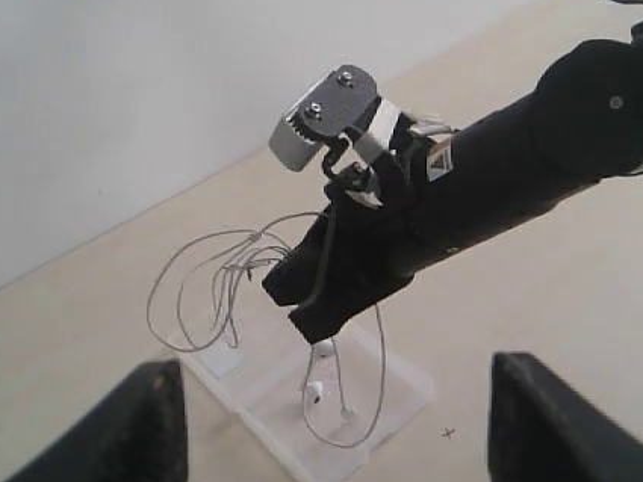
pixel x=21, y=27 depth value - 58 centimeters
camera range to pixel x=265, y=318 - 61 centimeters
pixel x=186, y=30 distance from lens - 67 centimeters
